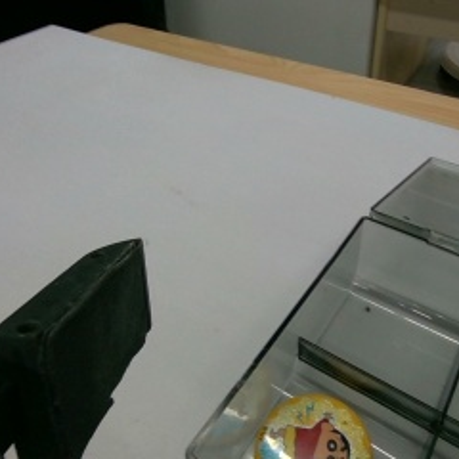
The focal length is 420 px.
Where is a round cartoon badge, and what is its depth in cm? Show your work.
Location: (314, 429)
Edge pixels: (264, 426), (364, 426)
Apparent size = 364 − 264 = 100 px
Physical size ≈ 3.8 cm
Depth = focal length × physical size / apparent size = 420 × 3.8 / 100 = 16.0 cm
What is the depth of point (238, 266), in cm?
22.9
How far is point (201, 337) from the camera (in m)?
0.197
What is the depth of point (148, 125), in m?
0.345
